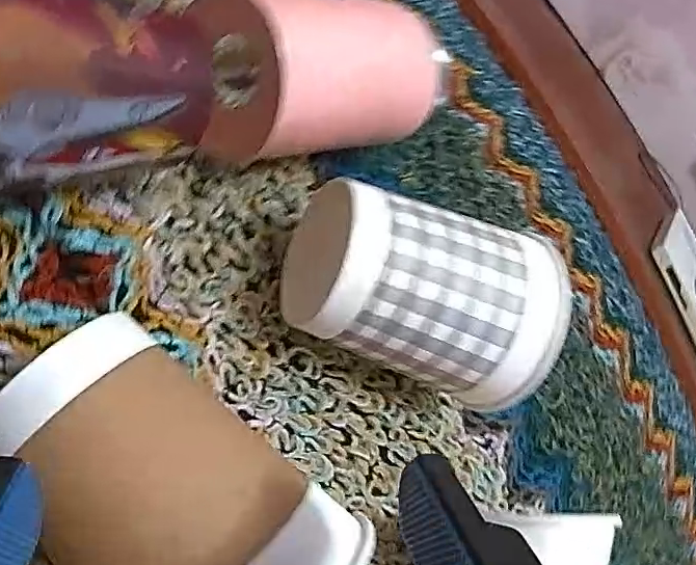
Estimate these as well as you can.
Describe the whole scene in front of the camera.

Several cups lie on their sides on a colorful, looped-yarn textile, including a gray-and-white checked one, a brown one with white ends and a pink one. A shiny, multicolored printed object is at the upper left, and a reddish-brown edge runs along the right side. Dark gripper fingers reach in from the bottom of the view.

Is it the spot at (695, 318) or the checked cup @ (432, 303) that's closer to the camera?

the checked cup @ (432, 303)

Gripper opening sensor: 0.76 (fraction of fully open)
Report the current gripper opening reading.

0.76 of fully open

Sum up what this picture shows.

A gripper is positioned over a colorful woven textile with several cups lying on it, one of them with a gray-and-white checked pattern.

